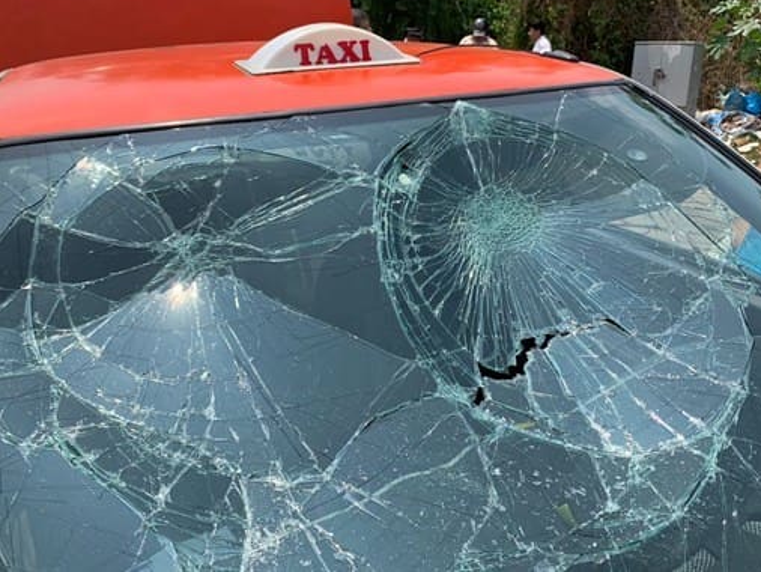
1. Along the viewing direction, how far away is the orange car roof @ (236, 88)?
(A) 1.95 metres
(B) 1.15 metres
A
2. Find out if the white taxi sign box @ (324, 50) is farther than 3.6 metres from the camera
(A) Yes
(B) No
B
3. How far does the camera sit from pixel (71, 18)?
(A) 5.36 metres
(B) 2.40 metres
(C) 3.59 metres
B
4. So how far away from us is pixel (118, 179) in this picture?
(A) 1.88 metres
(B) 4.03 metres
A
5. Estimate the distance that separates the white taxi sign box @ (324, 50) and the orange car roof @ (236, 88).
(A) 0.81 metres
(B) 0.39 metres
(C) 0.18 metres
C
